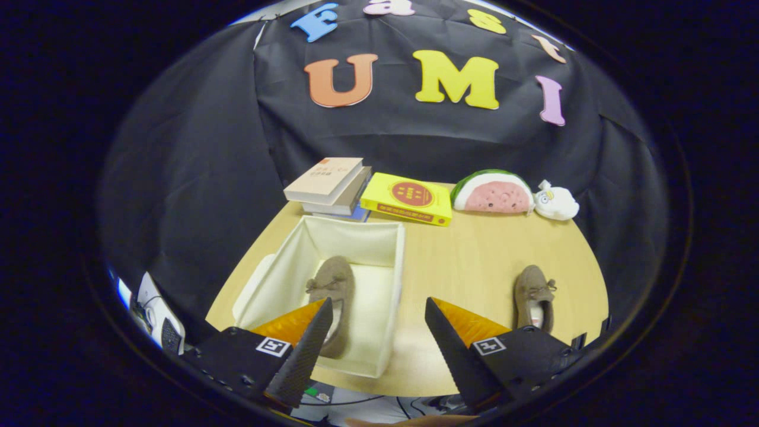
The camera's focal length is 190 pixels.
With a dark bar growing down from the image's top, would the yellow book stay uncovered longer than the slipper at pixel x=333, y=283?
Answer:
no
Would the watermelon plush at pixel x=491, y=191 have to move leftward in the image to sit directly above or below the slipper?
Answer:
yes
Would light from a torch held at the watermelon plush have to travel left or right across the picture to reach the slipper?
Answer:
left
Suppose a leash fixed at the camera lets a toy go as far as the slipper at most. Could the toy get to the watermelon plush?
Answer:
no
